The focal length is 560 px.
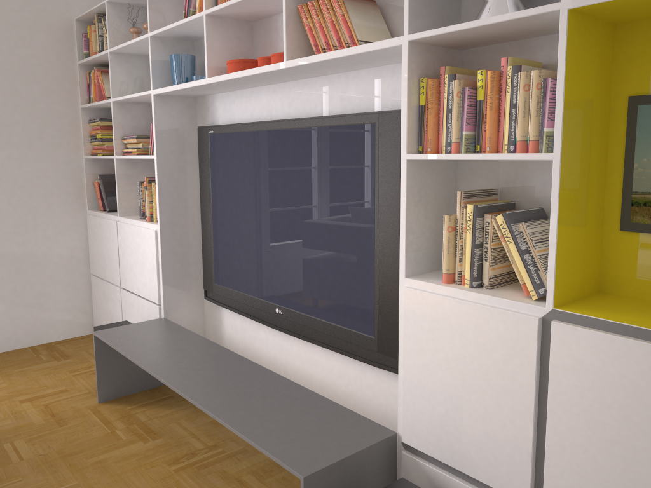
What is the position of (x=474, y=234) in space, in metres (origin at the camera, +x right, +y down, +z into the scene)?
(0.47, 0.01, 1.78)

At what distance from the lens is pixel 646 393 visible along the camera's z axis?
137 cm

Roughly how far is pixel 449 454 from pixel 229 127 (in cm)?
205

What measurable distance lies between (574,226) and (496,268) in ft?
0.95

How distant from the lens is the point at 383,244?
2.30 m

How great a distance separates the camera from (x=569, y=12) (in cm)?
145

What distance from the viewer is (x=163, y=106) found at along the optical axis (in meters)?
3.41

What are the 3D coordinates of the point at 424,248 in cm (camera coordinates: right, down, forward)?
(36, 6, 201)

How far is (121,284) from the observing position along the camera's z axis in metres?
4.03

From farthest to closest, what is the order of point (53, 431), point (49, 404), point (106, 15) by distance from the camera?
point (106, 15), point (49, 404), point (53, 431)

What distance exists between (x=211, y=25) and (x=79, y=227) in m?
2.35

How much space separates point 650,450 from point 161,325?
2.67 metres

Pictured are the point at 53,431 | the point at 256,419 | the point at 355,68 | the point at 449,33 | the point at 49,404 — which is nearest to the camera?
the point at 449,33

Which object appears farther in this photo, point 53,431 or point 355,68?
point 53,431

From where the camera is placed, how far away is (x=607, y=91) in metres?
1.63

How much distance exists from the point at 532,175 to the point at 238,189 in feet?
5.62

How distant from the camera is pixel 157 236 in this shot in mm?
3509

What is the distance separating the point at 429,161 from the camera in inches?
78.0

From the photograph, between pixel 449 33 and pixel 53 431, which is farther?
pixel 53 431

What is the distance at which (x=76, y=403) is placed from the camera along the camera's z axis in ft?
10.9

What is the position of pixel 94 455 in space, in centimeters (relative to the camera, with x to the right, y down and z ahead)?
(-113, 109, 275)

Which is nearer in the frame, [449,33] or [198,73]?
[449,33]

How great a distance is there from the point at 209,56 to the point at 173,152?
2.70ft
